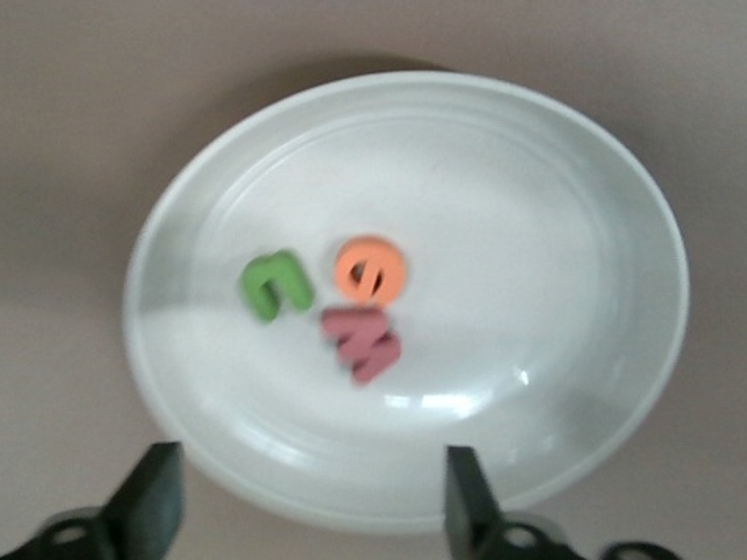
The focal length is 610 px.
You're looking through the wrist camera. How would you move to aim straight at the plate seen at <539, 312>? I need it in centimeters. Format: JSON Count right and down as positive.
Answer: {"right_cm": 8.3, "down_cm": -2.7}
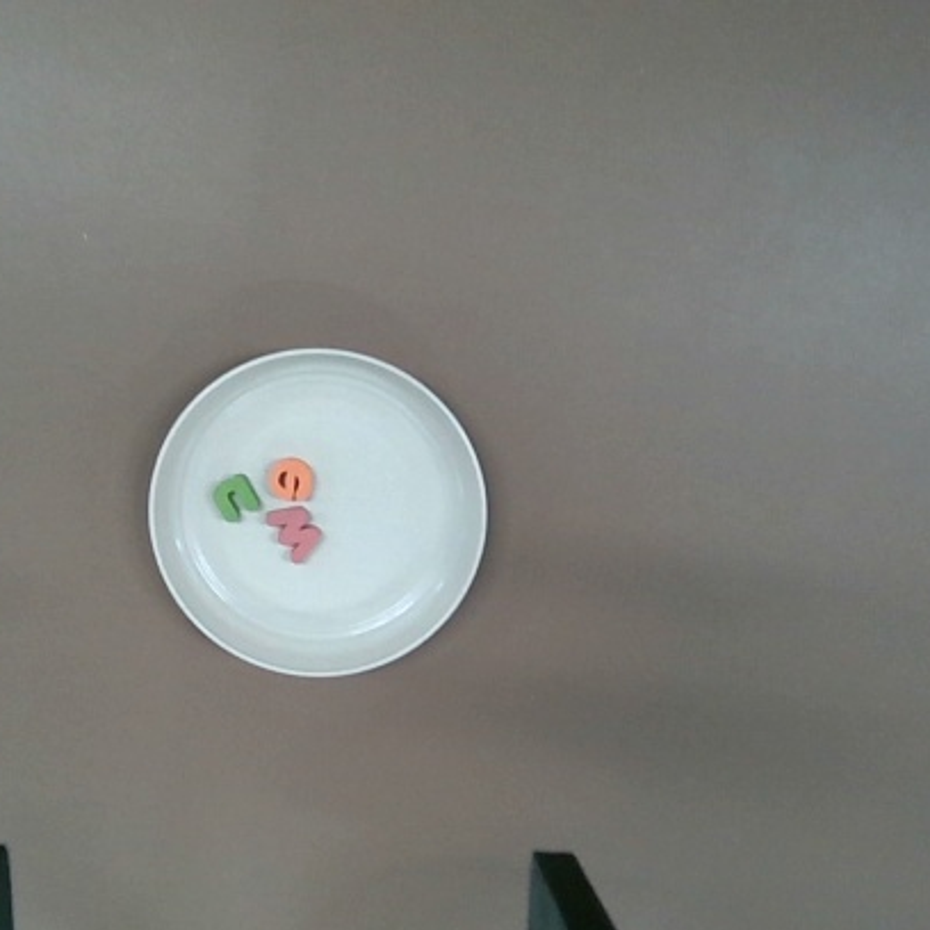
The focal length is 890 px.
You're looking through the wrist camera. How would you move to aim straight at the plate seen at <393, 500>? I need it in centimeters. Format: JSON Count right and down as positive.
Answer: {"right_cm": 4.9, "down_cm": -4.7}
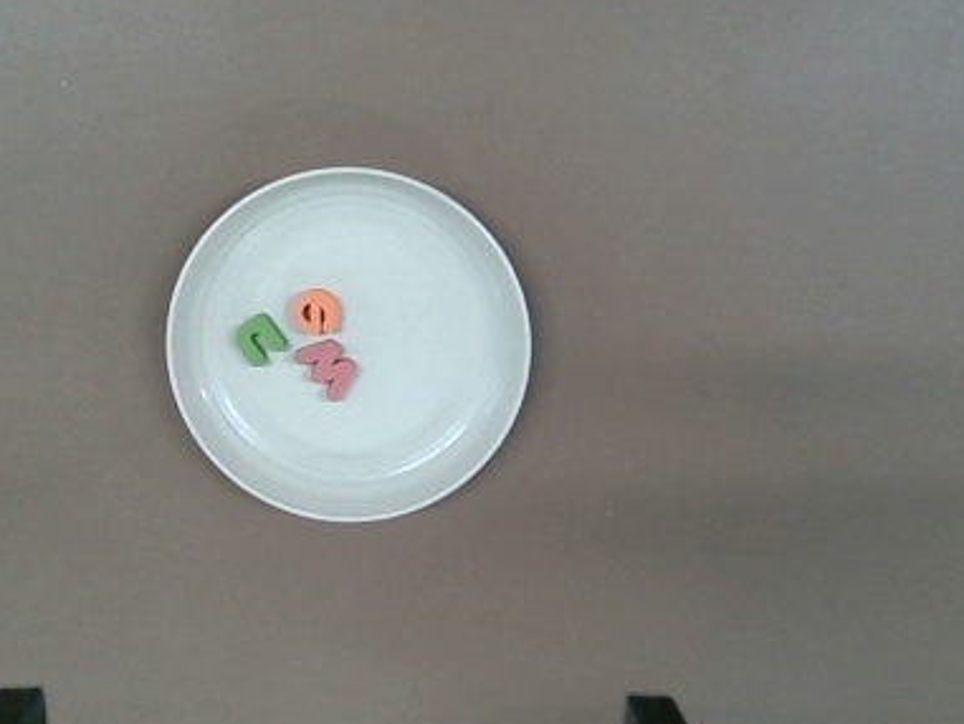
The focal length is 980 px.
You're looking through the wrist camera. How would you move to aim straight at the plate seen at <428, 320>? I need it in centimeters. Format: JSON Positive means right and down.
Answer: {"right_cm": 2.6, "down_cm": -3.7}
